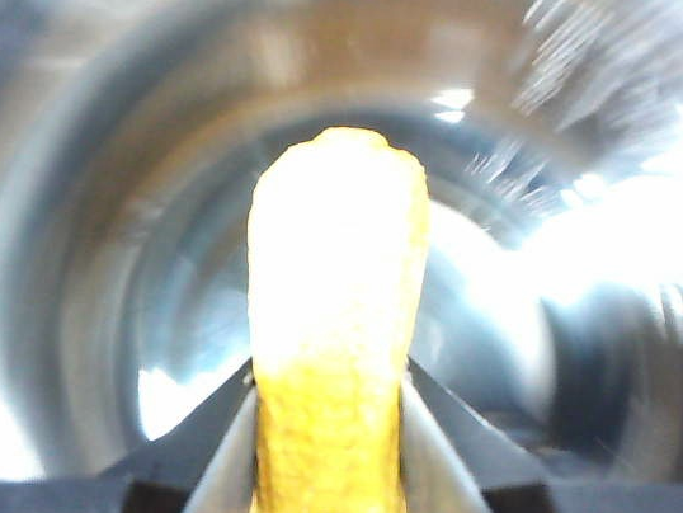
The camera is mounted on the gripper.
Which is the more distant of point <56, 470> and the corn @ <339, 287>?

point <56, 470>

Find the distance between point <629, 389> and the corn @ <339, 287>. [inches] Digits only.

6.2

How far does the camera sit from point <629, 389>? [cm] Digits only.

21.2

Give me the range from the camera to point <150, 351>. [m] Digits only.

0.212

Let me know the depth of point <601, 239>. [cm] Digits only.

20.5

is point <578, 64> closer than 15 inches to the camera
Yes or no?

yes

